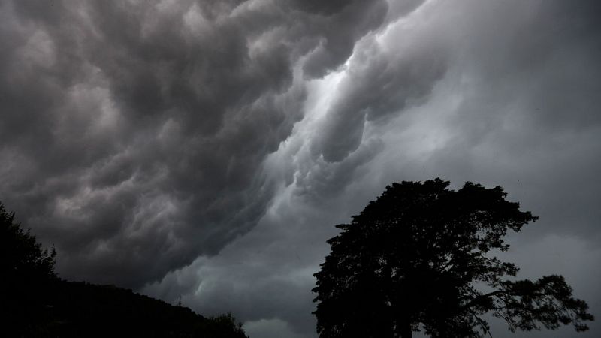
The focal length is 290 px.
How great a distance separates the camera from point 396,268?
74.4 feet

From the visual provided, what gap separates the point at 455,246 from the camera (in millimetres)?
20141

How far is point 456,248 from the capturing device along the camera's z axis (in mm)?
19969

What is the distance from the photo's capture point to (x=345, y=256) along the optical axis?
92.1 ft

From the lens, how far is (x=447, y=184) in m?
23.2

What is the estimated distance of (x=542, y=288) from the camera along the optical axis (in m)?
17.0

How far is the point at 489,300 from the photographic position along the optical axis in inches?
719

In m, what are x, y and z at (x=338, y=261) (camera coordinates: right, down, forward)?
(3.78, 9.23, 28.61)

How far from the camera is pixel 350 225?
2839 centimetres

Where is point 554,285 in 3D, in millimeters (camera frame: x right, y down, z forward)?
(14830, 6769, 16766)

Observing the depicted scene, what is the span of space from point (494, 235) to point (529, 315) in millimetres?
4910

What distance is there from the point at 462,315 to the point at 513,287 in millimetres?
3556

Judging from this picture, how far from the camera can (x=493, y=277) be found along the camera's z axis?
738 inches

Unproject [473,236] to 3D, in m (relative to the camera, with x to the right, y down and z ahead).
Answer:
(12.09, 4.70, 20.08)

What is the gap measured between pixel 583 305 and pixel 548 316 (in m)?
1.81
